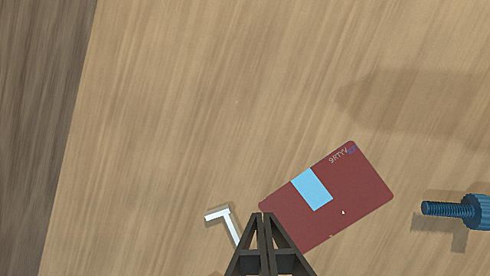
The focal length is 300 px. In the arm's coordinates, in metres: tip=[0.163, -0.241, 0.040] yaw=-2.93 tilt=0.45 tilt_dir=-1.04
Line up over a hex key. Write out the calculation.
Hex key: pixel (228, 220)
Spot straight below the gripper: (271, 154)
Gap right in the picture ≈ -0.032 m
Gap up in the picture ≈ -0.050 m
Picture right, in the arm's axes = (cos(yaw), sin(yaw)) = (cos(-2.93), sin(-2.93)) = (-0.978, -0.210)
Picture up, in the arm's axes = (-sin(yaw), cos(yaw)) = (0.210, -0.978)
Move = gap right × picture right + gap up × picture up = -0.032 × (-0.978, -0.210) + (-0.050) × (0.210, -0.978) = (0.021, 0.056) m
Target = tip + move = (0.163, -0.241) + (0.021, 0.056) = (0.184, -0.185) m
Length of the move = √(0.021² + 0.056²) = 0.060 m
Lined up before moving (within 0.02 m)? 0.060 ≥ 0.02, so no
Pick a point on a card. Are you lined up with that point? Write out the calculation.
Card: pixel (328, 197)
Spot straight below the gripper: (271, 154)
Gap right in the picture ≈ 0.042 m
Gap up in the picture ≈ -0.032 m
Picture right, in the arm's axes = (cos(yaw), sin(yaw)) = (cos(-2.93), sin(-2.93)) = (-0.978, -0.210)
Picture up, in the arm's axes = (-sin(yaw), cos(yaw)) = (0.210, -0.978)
Move = gap right × picture right + gap up × picture up = 0.042 × (-0.978, -0.210) + (-0.032) × (0.210, -0.978) = (-0.048, 0.022) m
Target = tip + move = (0.163, -0.241) + (-0.048, 0.022) = (0.115, -0.219) m
Length of the move = √((-0.048)² + 0.022²) = 0.053 m
Lined up (within 0.02 m)? 0.053 ≥ 0.02, so no
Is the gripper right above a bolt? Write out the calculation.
Bolt: pixel (468, 210)
Spot straight below the gripper: (271, 154)
Gap right in the picture ≈ 0.130 m
Gap up in the picture ≈ -0.031 m
Picture right, in the arm's axes = (cos(yaw), sin(yaw)) = (cos(-2.93), sin(-2.93)) = (-0.978, -0.210)
Picture up, in the arm's axes = (-sin(yaw), cos(yaw)) = (0.210, -0.978)
Move = gap right × picture right + gap up × picture up = 0.130 × (-0.978, -0.210) + (-0.031) × (0.210, -0.978) = (-0.134, 0.003) m
Target = tip + move = (0.163, -0.241) + (-0.134, 0.003) = (0.029, -0.238) m
Length of the move = √((-0.134)² + 0.003²) = 0.134 m
Lined up (within 0.02 m)? 0.134 ≥ 0.02, so no
